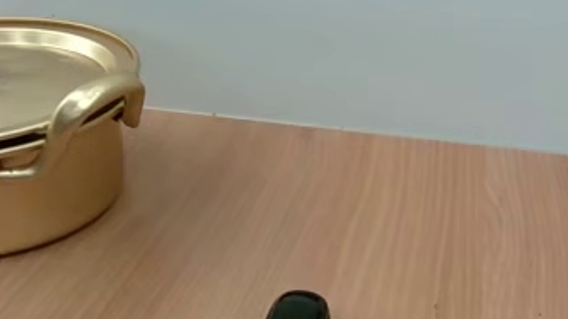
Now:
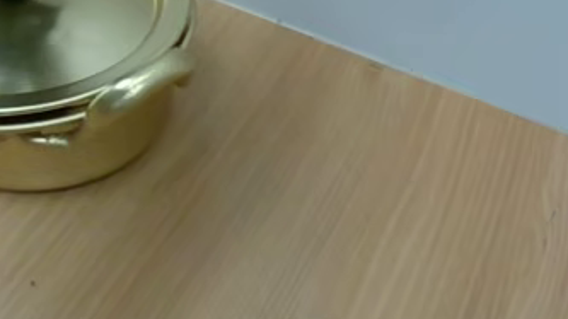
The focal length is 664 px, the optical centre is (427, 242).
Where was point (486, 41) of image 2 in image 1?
[401, 78]
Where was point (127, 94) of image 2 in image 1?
[82, 103]
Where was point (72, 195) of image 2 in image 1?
[34, 254]
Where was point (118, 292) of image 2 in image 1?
[91, 317]
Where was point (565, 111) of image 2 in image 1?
[487, 126]
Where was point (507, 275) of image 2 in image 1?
[472, 246]
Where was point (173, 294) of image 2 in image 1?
[147, 310]
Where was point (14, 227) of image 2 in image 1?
out of view
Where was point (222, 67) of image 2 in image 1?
[167, 150]
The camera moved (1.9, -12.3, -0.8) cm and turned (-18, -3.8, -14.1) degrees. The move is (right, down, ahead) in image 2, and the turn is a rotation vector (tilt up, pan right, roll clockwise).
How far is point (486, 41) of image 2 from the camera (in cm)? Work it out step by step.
Same point in image 1: (401, 78)
Lens distortion: small
Corrected for the turn = (401, 78) rotated by (18, 3.8, 14.1) degrees = (519, -165)
Parallax in y = -165 − 41 = -206 px
Pixels from centre = -165 − 242 = -407 px
Depth = (focal length × move down − pixels from centre × move ahead) / parallax = (664 × (-12.3) − (-407) × (-0.8)) / (-206) = (-8167.2 − 325.6) / (-206) = -8492.8 / (-206) = 41.2 cm
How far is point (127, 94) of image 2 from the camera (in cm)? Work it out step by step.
Same point in image 1: (82, 103)
Lens distortion: small
Corrected for the turn = (82, 103) rotated by (18, 3.8, 14.1) degrees = (166, -217)
Parallax in y = -217 − 94 = -311 px
Pixels from centre = -217 − 242 = -459 px
Depth = (focal length × move down − pixels from centre × move ahead) / parallax = (664 × (-12.3) − (-459) × (-0.8)) / (-311) = (-8167.2 − 367.2) / (-311) = -8534.4 / (-311) = 27.4 cm
